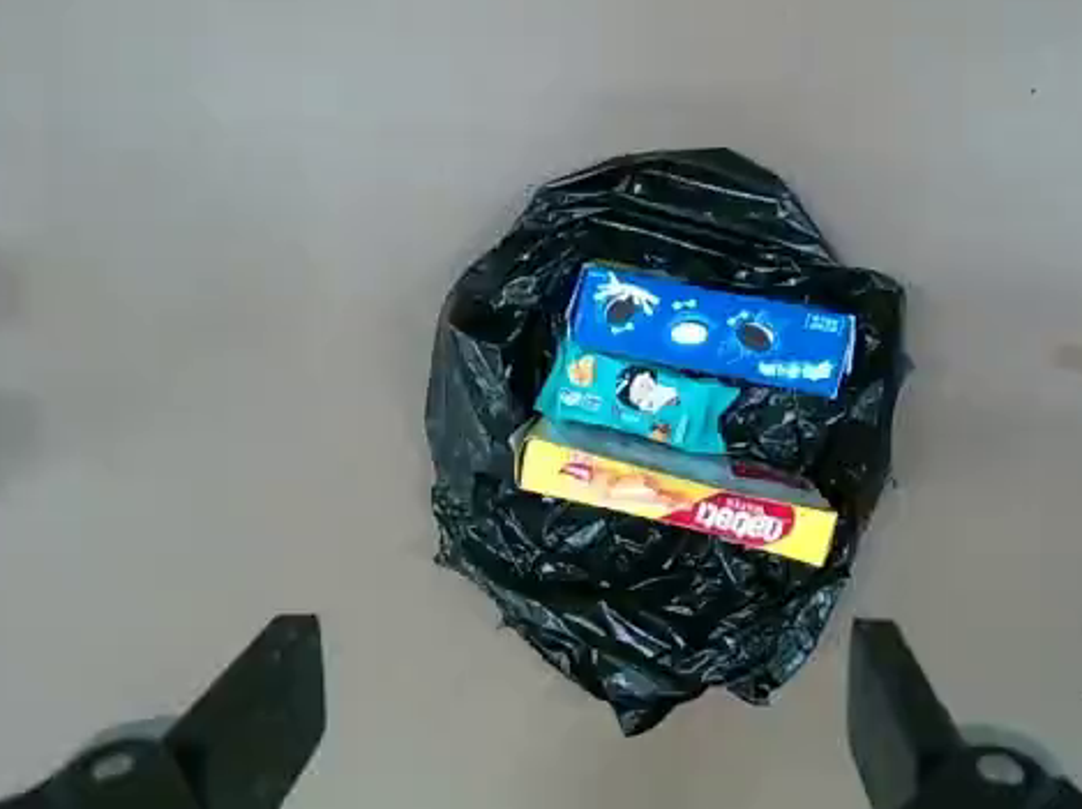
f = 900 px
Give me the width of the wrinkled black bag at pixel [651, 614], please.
I'd put it at 324 mm.

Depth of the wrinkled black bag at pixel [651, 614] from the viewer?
629 mm, roughly.

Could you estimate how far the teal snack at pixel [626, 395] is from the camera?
The teal snack at pixel [626, 395] sits about 589 mm away.

